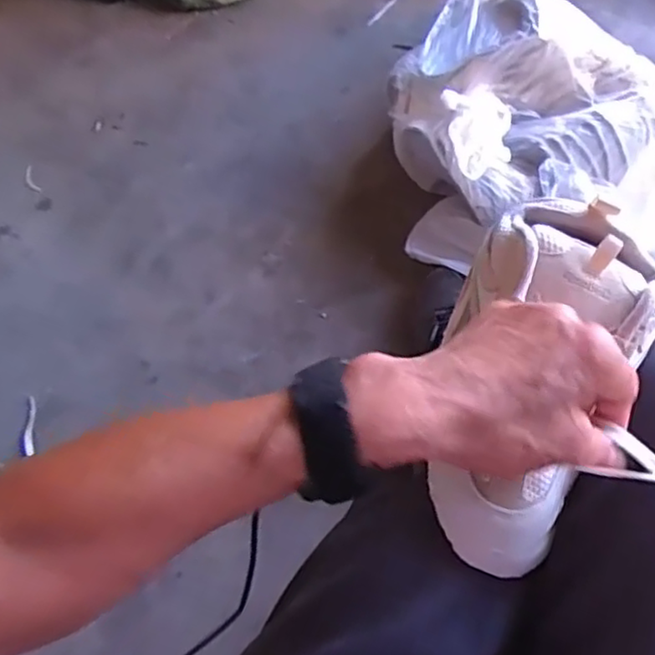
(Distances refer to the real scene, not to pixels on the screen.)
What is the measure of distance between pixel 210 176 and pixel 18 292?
358mm

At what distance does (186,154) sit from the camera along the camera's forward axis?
118.7 centimetres

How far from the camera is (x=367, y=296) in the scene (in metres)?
1.01

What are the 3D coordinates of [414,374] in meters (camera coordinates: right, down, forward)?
(0.041, 0.020, 0.296)

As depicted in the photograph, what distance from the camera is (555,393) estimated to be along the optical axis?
0.28 m

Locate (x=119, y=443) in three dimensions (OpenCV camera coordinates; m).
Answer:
(-0.079, 0.045, 0.283)

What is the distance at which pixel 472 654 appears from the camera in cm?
38.0

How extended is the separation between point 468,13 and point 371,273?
0.43 m

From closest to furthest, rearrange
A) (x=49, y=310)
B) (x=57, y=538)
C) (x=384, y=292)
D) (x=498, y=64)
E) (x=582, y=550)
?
(x=57, y=538) < (x=582, y=550) < (x=498, y=64) < (x=384, y=292) < (x=49, y=310)

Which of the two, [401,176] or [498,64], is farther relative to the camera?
[401,176]

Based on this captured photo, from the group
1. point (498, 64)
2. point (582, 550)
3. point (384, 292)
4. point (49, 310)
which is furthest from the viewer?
point (49, 310)

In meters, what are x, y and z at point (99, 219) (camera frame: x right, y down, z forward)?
(-0.379, -0.191, 1.207)

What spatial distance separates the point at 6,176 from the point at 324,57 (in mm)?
575

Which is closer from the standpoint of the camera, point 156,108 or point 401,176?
point 401,176

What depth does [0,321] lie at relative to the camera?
115.9cm

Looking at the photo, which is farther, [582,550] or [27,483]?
[582,550]

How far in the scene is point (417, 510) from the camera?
0.39 meters

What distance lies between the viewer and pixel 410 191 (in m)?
1.05

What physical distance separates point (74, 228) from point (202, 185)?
232mm

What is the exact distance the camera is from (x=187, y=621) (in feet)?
3.03

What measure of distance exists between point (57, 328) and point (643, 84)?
105.1 centimetres

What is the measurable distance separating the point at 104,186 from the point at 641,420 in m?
1.04

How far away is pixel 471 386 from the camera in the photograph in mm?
290
